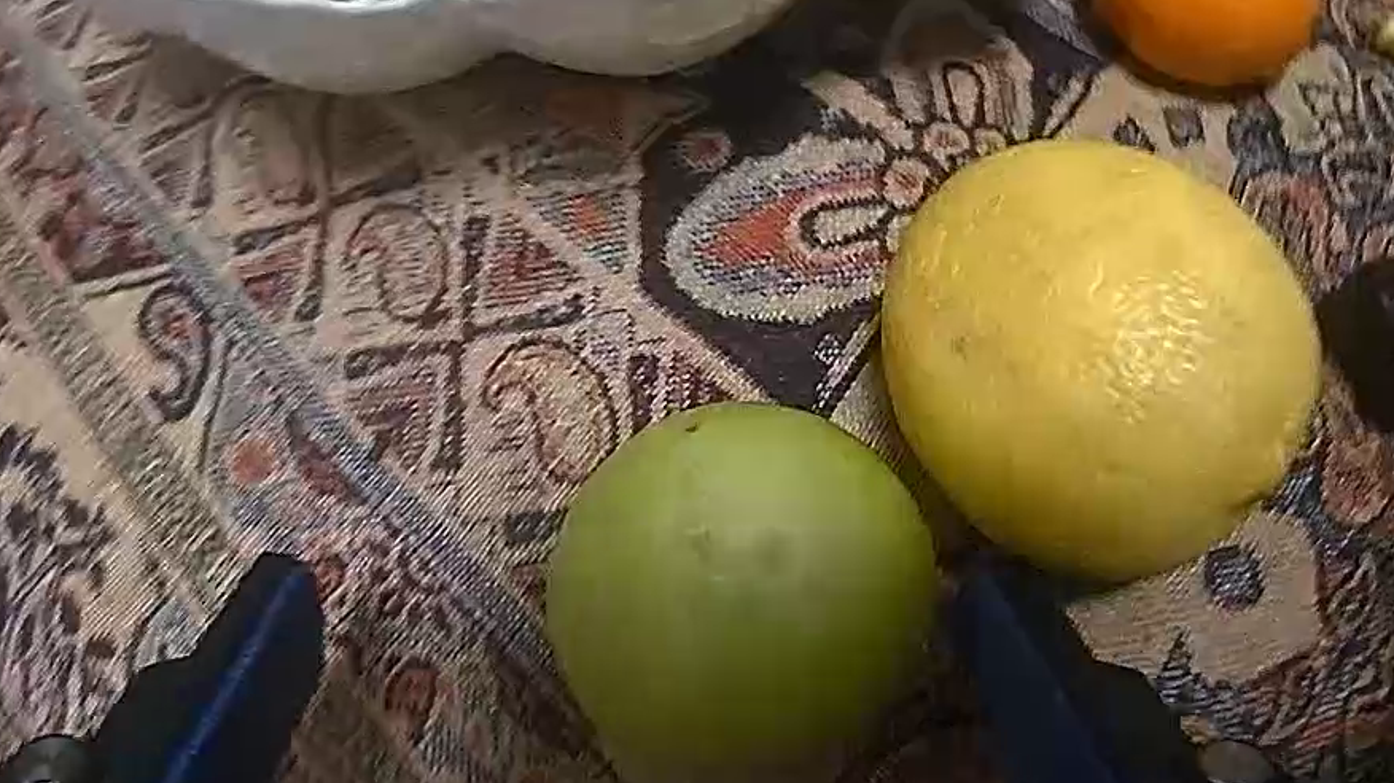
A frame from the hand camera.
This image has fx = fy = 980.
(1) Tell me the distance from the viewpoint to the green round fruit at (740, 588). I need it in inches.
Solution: 3.9in.
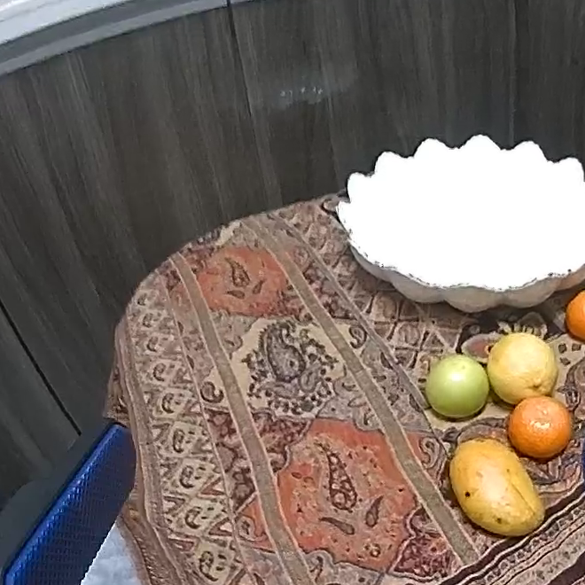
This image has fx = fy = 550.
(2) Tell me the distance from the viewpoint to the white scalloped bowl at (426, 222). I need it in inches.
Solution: 24.2in.
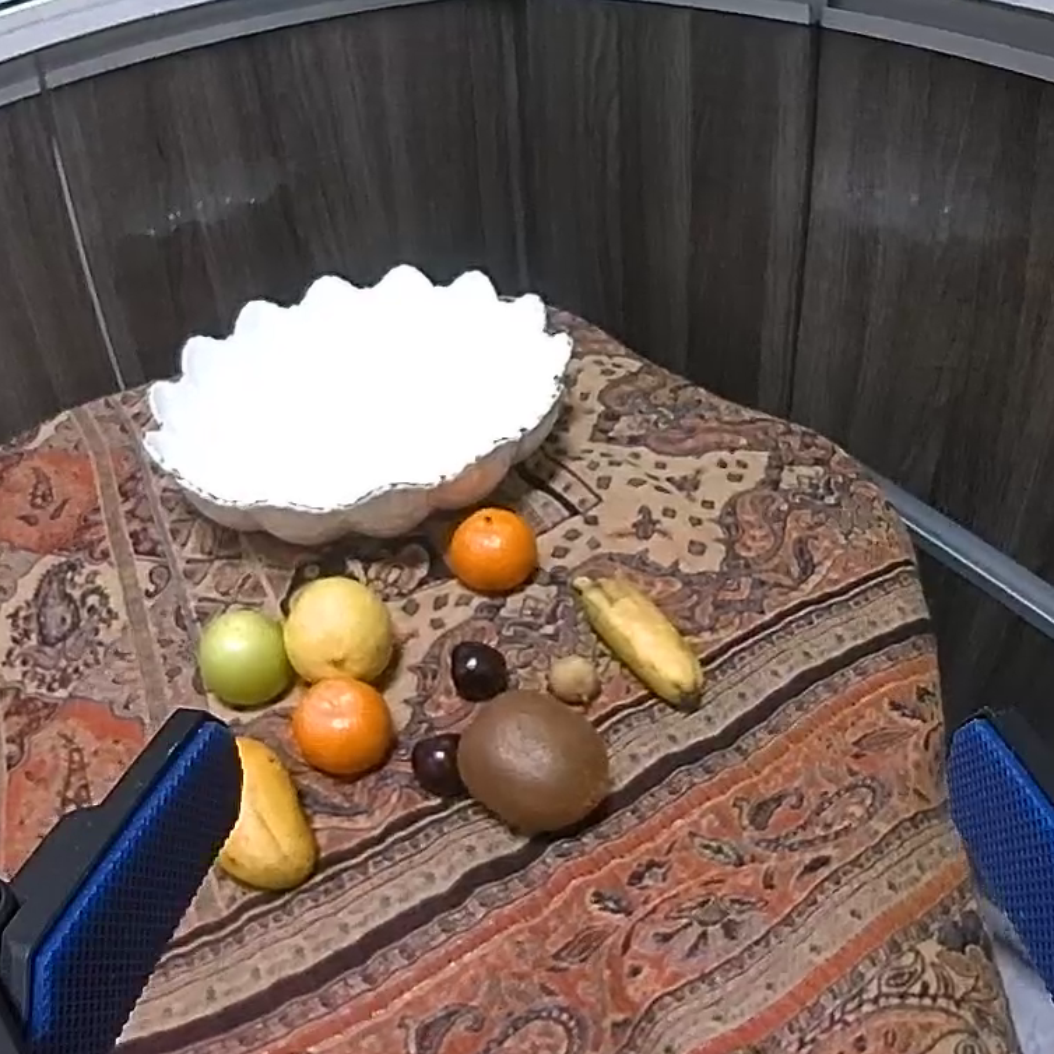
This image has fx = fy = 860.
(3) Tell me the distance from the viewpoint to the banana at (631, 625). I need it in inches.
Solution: 16.4in.
